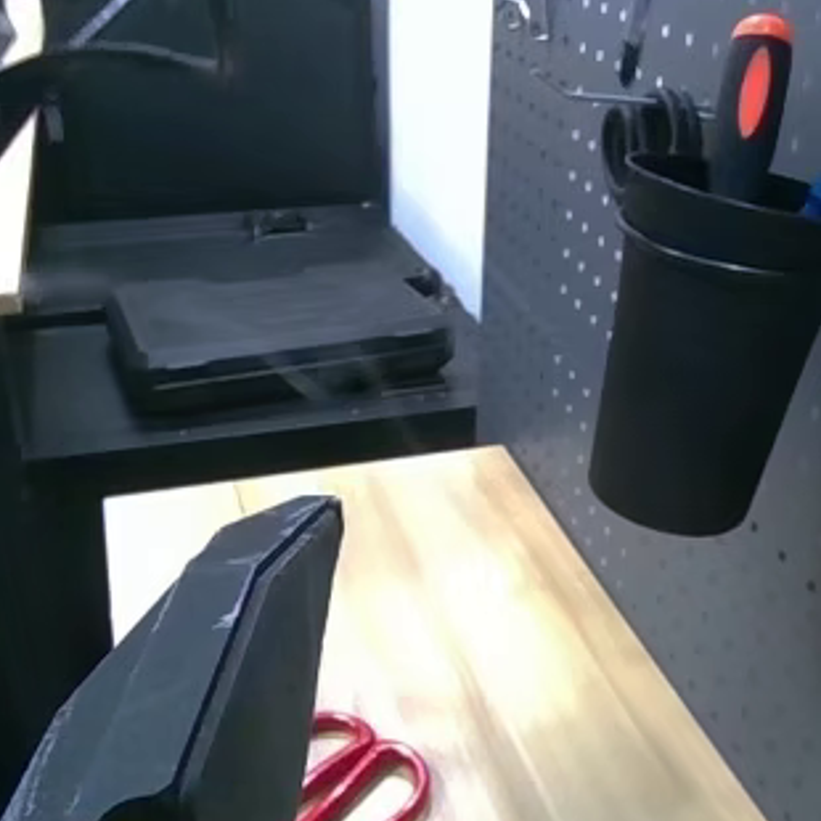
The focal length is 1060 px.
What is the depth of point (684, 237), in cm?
31.4
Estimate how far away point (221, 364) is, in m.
1.023
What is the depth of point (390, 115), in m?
1.513
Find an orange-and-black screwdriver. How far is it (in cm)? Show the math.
Location: (764, 41)
Edges: (717, 100), (782, 113)
Span in pixels = sqrt((782 - 717)**2 + (113 - 100)**2) = 66 px
Actual span ~ 2.2 cm
Distance from the camera = focal length * actual span / span in pixels = 1060 * 2.2 / 66 = 35.3 cm
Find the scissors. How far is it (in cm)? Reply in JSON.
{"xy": [345, 777], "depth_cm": 51.5}
